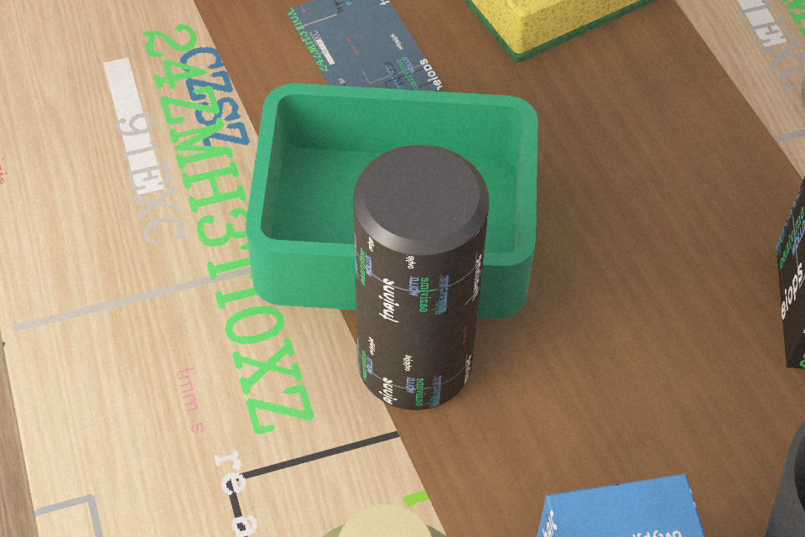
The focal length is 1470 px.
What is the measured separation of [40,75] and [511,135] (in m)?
0.25

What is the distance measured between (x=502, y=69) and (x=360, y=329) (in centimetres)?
20.8

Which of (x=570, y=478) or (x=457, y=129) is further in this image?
(x=457, y=129)

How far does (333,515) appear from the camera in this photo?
2.091ft

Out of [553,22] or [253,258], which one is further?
[553,22]

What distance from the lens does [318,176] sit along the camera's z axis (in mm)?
733

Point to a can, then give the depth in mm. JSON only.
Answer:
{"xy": [418, 273], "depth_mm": 566}

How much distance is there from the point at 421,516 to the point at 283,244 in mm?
135

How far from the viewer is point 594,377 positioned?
0.68 metres

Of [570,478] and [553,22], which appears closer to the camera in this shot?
[570,478]

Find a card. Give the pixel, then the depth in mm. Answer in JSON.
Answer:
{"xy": [362, 44], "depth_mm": 784}

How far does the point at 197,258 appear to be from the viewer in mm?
710

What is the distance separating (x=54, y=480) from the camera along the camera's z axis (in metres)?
0.65

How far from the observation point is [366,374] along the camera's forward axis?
2.154ft

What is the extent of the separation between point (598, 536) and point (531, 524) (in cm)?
8.8

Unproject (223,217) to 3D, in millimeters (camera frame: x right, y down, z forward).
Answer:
(-88, -25, 723)

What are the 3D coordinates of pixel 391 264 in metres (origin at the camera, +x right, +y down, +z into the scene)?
(-0.004, -0.001, 0.566)

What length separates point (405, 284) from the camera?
1.882ft

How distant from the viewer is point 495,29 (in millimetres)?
782
